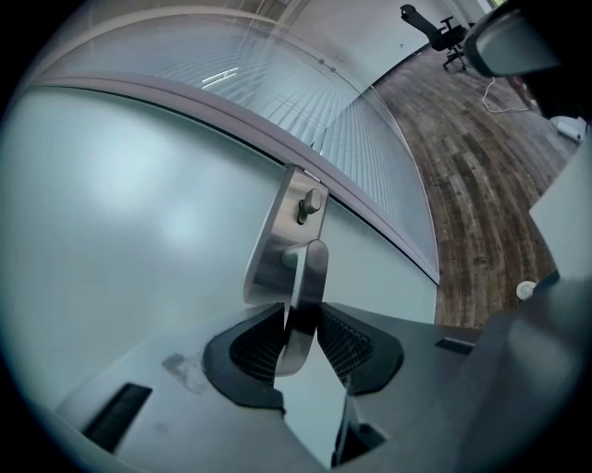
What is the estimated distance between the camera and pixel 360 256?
26.2 centimetres

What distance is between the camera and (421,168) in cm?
93.9

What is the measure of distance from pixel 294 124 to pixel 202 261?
291 millimetres

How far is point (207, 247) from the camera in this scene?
0.141m

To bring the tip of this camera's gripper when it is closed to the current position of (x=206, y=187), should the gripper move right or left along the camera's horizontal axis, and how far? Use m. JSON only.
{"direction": "left", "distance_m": 0.120}

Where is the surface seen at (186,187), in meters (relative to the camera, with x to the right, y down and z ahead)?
(-0.133, -0.058, 0.137)

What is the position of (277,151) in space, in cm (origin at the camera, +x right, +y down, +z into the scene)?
(-2.7, -11.9, 18.0)

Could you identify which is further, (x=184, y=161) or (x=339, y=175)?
(x=339, y=175)

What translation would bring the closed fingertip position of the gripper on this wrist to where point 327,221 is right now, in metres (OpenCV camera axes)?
(0.045, -0.079, 0.126)

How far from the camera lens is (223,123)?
14.6cm

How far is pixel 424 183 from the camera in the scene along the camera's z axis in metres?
0.887

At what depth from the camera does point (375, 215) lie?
0.879 feet

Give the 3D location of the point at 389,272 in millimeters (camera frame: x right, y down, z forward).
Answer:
(234, 94, 310)

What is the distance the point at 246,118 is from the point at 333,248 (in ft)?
0.811

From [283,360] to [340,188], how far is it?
24.3 cm

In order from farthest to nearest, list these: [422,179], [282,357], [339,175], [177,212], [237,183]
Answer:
1. [422,179]
2. [339,175]
3. [237,183]
4. [177,212]
5. [282,357]

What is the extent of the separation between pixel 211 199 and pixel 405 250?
1.504 ft

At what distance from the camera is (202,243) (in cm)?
13.8

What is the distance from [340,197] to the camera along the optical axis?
0.745 feet

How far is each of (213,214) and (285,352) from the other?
158 millimetres

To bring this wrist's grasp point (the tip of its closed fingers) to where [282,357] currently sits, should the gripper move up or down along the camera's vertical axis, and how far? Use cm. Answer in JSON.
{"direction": "down", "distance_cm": 4.1}

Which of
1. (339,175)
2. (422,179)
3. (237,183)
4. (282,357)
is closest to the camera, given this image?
(282,357)

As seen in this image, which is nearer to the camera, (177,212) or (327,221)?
(177,212)

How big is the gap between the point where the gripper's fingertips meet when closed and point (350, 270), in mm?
159

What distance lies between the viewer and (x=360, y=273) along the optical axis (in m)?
0.253

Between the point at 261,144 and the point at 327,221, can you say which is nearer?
the point at 261,144

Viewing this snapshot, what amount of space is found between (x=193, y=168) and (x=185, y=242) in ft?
0.312
